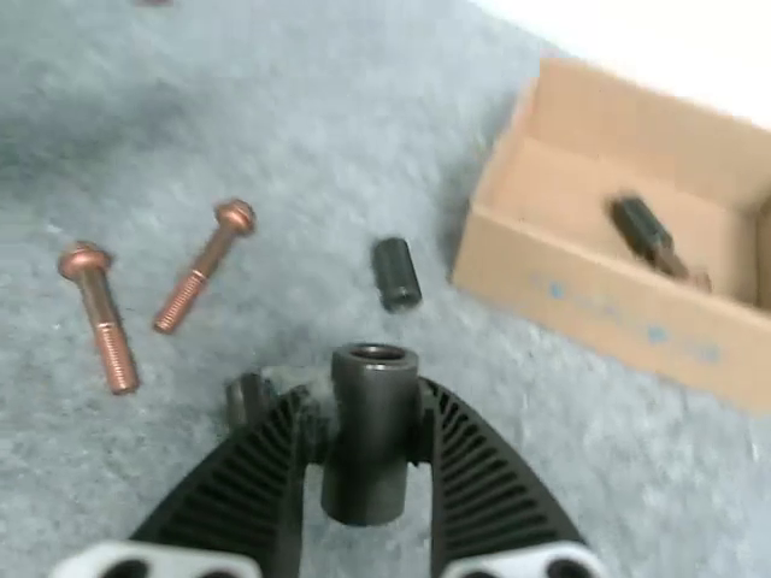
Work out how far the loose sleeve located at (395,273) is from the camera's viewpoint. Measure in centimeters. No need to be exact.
The depth is 25cm.

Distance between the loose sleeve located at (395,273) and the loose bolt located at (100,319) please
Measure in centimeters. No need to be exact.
Around 12cm.

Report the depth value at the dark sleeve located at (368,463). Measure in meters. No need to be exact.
0.11m.

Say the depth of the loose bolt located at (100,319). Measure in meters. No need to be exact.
It's about 0.22m away.

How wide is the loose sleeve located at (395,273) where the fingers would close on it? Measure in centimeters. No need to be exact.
Just about 2cm.

